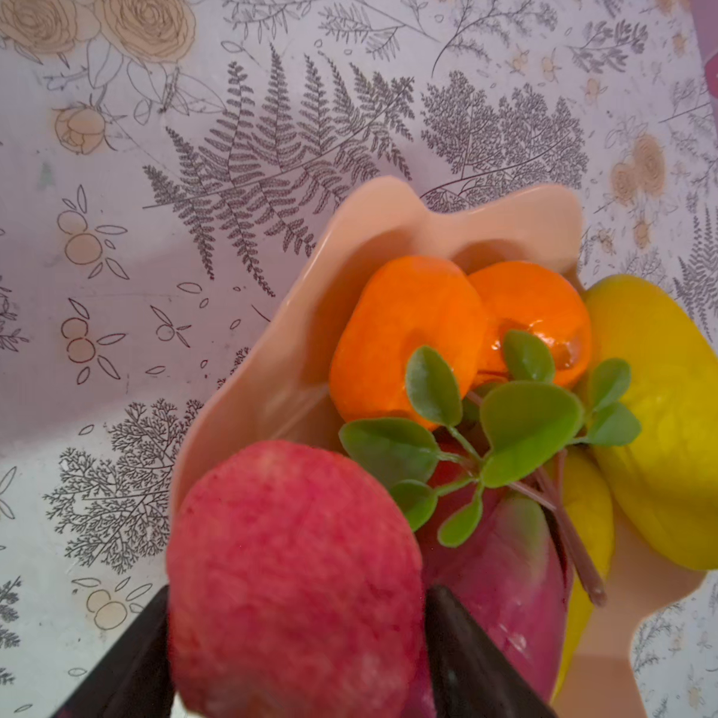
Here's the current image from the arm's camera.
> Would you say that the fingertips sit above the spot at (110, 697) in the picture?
Yes.
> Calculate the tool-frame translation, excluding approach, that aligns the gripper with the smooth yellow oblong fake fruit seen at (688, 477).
The gripper should go 160 millimeters right and 24 millimeters down.
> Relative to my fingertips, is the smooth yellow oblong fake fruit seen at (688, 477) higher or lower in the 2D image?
In the 2D image, the smooth yellow oblong fake fruit seen at (688, 477) appears higher than the fingertips.
